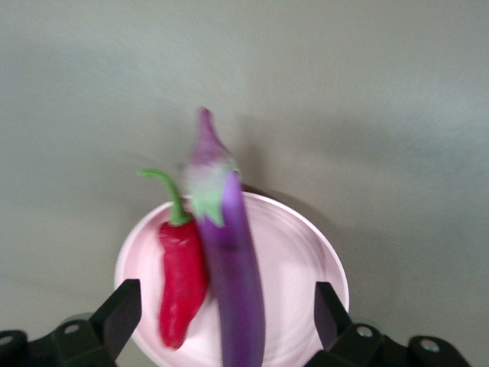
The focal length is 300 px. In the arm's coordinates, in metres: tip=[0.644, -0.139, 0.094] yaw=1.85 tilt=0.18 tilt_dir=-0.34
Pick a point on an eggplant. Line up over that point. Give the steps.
Eggplant: pixel (232, 275)
Spot straight below the gripper: (238, 261)
Offset right in the image ≈ -0.004 m
Offset up in the image ≈ -0.011 m
Image right, in the arm's axes = (cos(yaw), sin(yaw)) = (cos(1.85), sin(1.85)) = (-0.276, 0.961)
Image up, in the arm's axes = (-sin(yaw), cos(yaw)) = (-0.961, -0.276)
Move = offset right × image right + offset up × image up = -0.004 × (-0.276, 0.961) + (-0.011) × (-0.961, -0.276) = (0.012, -0.001) m
New position = tip + move = (0.644, -0.139) + (0.012, -0.001) = (0.656, -0.140) m
Distance to move = √(0.012² + (-0.001)²) = 0.012 m
Lined up to begin with (within 0.02 m)? 0.012 < 0.02, so yes
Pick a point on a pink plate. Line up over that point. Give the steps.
Pink plate: pixel (298, 259)
Spot straight below the gripper: (238, 261)
Offset right in the image ≈ 0.044 m
Offset up in the image ≈ -0.020 m
Image right, in the arm's axes = (cos(yaw), sin(yaw)) = (cos(1.85), sin(1.85)) = (-0.276, 0.961)
Image up, in the arm's axes = (-sin(yaw), cos(yaw)) = (-0.961, -0.276)
Move = offset right × image right + offset up × image up = 0.044 × (-0.276, 0.961) + (-0.020) × (-0.961, -0.276) = (0.007, 0.048) m
New position = tip + move = (0.644, -0.139) + (0.007, 0.048) = (0.651, -0.091) m
Distance to move = √(0.007² + 0.048²) = 0.049 m
Lined up to begin with (within 0.02 m)? 0.049 ≥ 0.02, so no
